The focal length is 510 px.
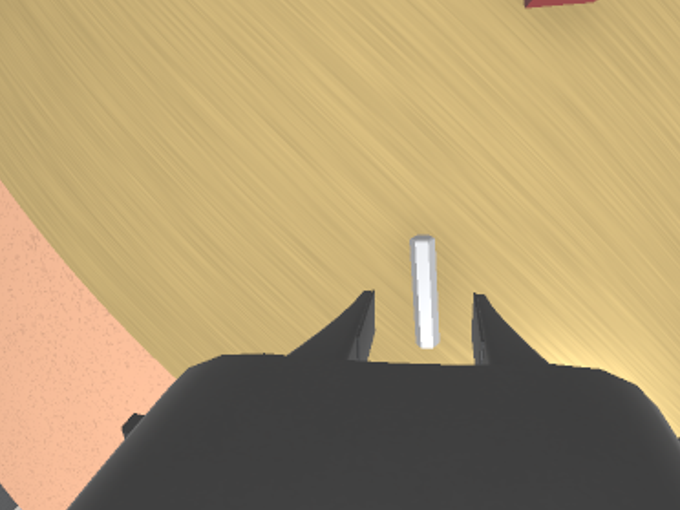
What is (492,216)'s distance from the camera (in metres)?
0.160

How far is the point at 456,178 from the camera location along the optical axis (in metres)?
0.158

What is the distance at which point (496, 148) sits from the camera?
15.3 centimetres

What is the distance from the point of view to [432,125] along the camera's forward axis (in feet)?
0.508

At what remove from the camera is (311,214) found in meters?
0.172

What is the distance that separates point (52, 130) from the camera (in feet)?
0.610

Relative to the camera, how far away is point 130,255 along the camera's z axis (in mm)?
194

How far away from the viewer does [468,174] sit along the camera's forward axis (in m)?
0.157

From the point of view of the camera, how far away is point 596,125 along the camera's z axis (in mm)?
143
